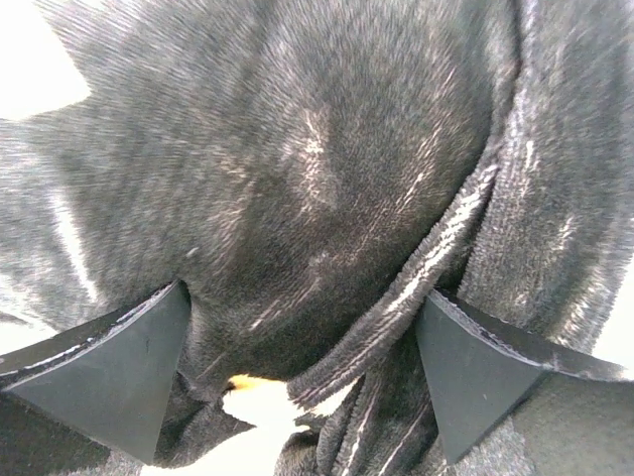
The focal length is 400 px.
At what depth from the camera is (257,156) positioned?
138mm

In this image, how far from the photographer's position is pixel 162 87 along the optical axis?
0.427 feet

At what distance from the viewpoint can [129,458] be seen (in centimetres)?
10.0

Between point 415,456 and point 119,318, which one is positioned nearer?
point 119,318

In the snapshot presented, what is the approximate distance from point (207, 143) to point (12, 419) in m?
0.096

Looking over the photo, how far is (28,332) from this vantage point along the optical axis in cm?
13.6

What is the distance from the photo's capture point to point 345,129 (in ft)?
0.450

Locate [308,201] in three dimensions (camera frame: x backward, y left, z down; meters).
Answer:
(-0.142, 0.003, -0.013)

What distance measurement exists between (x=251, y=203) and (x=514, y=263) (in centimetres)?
9.3

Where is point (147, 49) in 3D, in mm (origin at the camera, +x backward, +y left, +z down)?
(-128, 55, -61)

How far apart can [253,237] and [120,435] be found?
0.072 meters

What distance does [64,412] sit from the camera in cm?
7.5

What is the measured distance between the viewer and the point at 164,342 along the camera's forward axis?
4.84 inches

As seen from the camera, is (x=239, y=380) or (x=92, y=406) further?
(x=239, y=380)

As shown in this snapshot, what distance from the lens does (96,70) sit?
127 mm

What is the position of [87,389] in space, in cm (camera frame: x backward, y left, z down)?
(-8.2, 4.8, 3.2)

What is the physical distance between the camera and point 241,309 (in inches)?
5.88

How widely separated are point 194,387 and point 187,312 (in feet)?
0.106

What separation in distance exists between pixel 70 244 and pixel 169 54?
0.072 metres

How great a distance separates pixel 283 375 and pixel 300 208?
0.232ft
